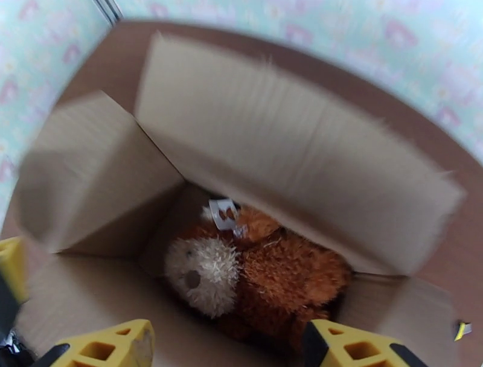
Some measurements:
The gripper should line up with the fuzzy tan plush at column 265, row 280; which way should it move sideways?
(a) left
(b) right
Answer:
(b)
gripper too close to the white card tag at column 223, row 210. which way should it move sideways, left or right?
(a) right
(b) left
Answer:
(a)
For the white card tag at column 223, row 210 to reach the fuzzy tan plush at column 265, row 280, which vertical direction in the image does it need to move?
(a) up
(b) down
Answer:
(b)
Would going 200 millimetres forward take the gripper's fingertips beyond the fuzzy tan plush at column 265, row 280?
(a) No
(b) Yes
Answer:
(b)
do the fingertips undershoot the white card tag at column 223, row 210 when the gripper goes 92 millimetres forward?
(a) Yes
(b) No
Answer:
(a)
